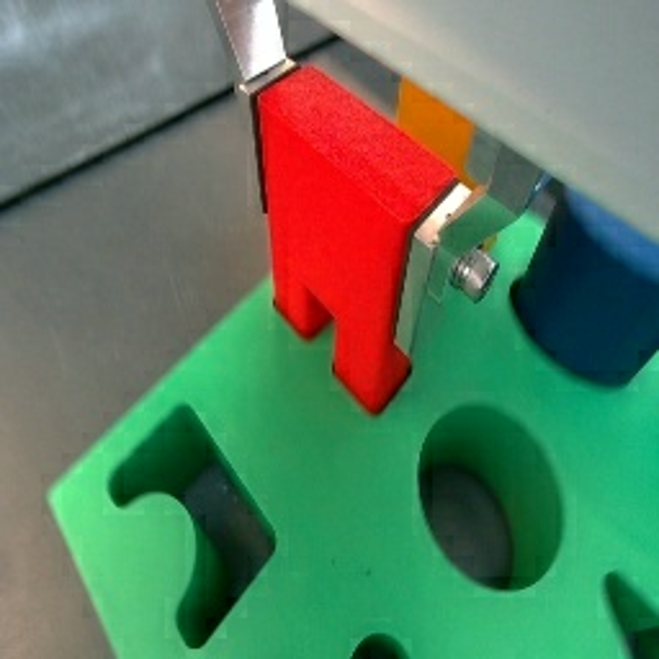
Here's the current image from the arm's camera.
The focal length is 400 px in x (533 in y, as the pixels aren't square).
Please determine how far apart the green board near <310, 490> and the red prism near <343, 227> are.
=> 75 mm
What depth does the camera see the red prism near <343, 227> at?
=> 129 mm
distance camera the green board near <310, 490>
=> 152 mm
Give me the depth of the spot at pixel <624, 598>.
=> 138 mm
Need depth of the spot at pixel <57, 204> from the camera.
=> 300 mm
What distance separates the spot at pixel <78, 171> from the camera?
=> 315 mm
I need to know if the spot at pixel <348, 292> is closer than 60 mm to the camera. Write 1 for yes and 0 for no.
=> 0
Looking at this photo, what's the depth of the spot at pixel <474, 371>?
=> 171 mm
